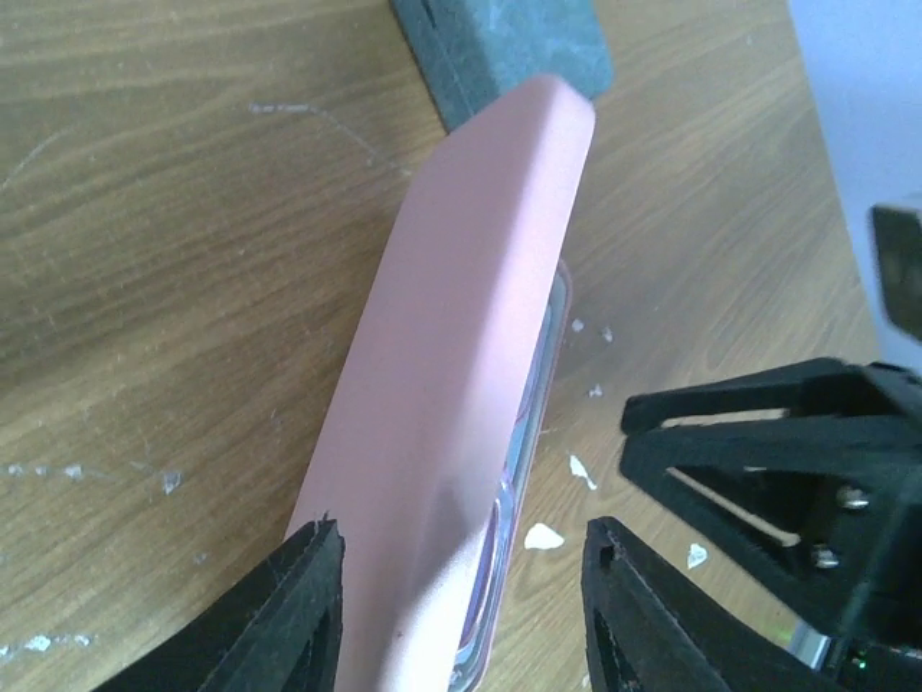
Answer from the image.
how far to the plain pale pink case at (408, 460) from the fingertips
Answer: 2.0 centimetres.
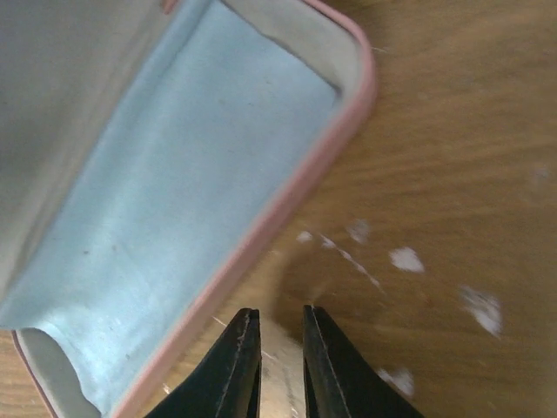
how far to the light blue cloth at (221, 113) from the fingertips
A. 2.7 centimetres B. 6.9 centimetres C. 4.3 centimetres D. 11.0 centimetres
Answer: B.
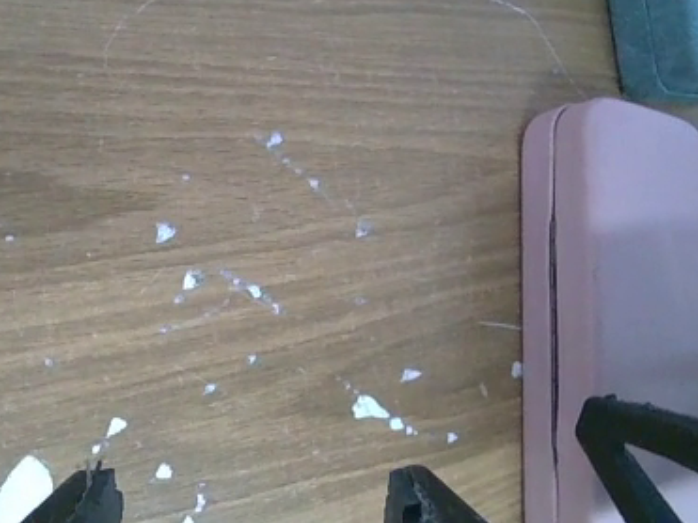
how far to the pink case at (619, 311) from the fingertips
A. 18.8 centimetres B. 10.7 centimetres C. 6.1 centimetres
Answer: A.
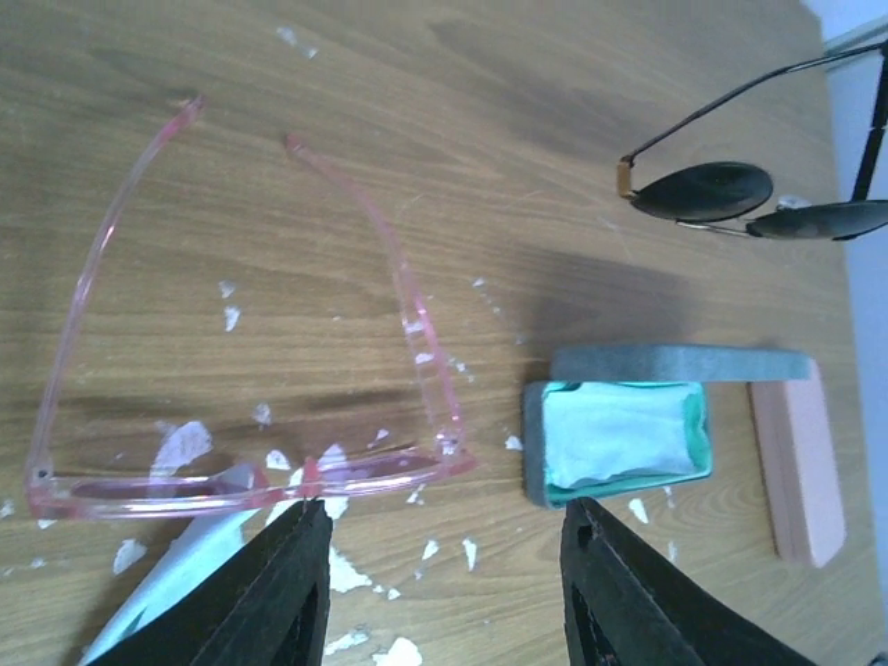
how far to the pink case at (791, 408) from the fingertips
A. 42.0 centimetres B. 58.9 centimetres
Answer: A.
